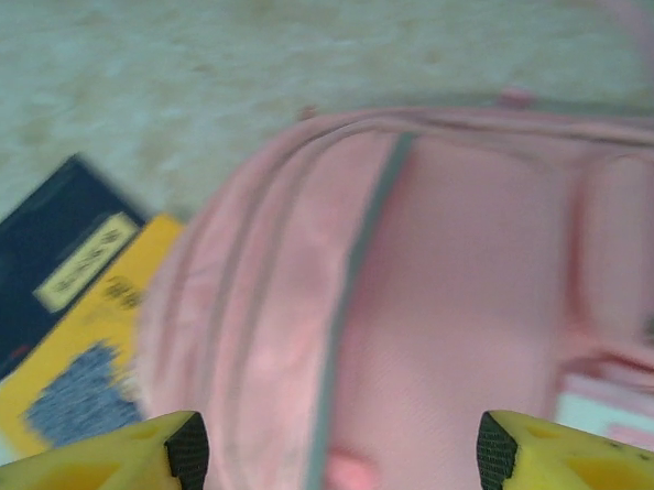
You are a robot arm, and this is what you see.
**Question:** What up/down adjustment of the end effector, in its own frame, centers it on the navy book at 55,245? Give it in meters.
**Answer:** For the arm to point straight at the navy book at 55,245, its up/down shift in the tool frame is 0.073 meters down.

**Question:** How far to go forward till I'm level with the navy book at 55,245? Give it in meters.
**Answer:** Close to 0.282 meters.

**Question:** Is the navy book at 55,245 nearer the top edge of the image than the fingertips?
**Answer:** Yes.

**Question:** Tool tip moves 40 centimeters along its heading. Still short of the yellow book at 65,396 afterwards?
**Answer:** no

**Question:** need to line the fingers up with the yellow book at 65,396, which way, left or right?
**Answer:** Easy: left.

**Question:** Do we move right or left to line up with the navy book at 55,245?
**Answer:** Left, judging by the image.

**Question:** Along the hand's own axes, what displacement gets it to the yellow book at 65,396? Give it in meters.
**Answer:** Move 0.211 meters left, 0.160 meters down and 0.186 meters forward.

